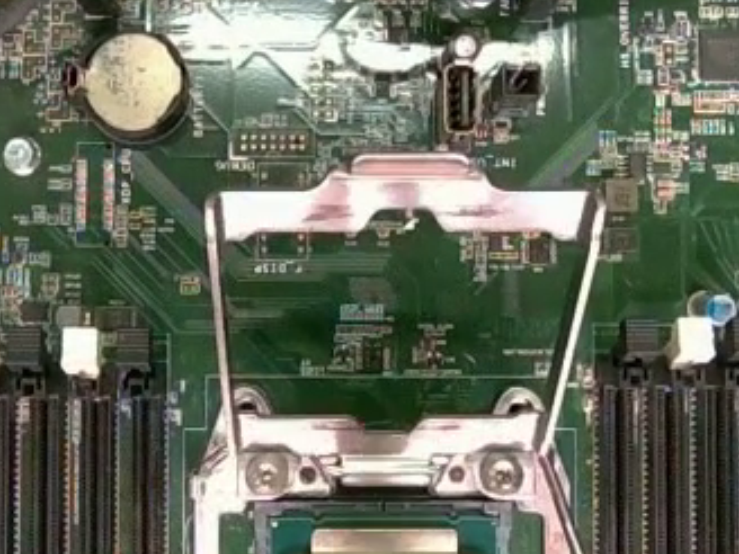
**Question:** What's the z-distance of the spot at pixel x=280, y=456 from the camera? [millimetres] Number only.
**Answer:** 174

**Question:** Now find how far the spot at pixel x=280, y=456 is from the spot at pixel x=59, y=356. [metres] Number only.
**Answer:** 0.047

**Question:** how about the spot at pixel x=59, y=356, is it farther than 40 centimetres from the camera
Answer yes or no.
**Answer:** no

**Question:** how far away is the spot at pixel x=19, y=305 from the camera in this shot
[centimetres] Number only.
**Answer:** 17.9

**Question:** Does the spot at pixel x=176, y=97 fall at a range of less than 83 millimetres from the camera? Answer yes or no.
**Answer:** no

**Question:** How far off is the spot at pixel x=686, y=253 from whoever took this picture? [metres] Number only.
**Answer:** 0.188

